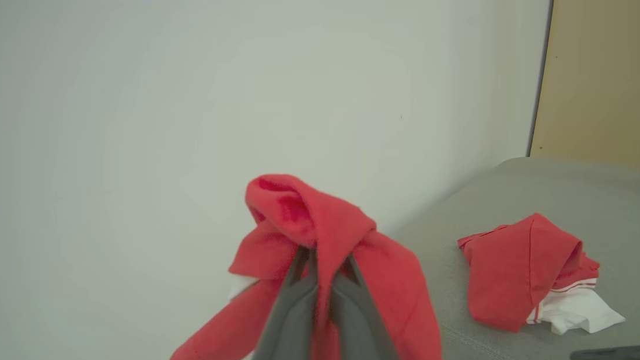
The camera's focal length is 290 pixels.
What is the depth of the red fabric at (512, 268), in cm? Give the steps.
Real size ≈ 16.3 cm
Edges: (468, 299), (565, 232)
Size in pixels = sqrt((565 - 468)^2 + (299 - 232)^2) = 118 px
Distance = focal length * real size / size in pixels = 290 * 16.3 / 118 = 40.1 cm
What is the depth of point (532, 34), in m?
1.176
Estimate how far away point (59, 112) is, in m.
0.300
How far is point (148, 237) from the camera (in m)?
0.404
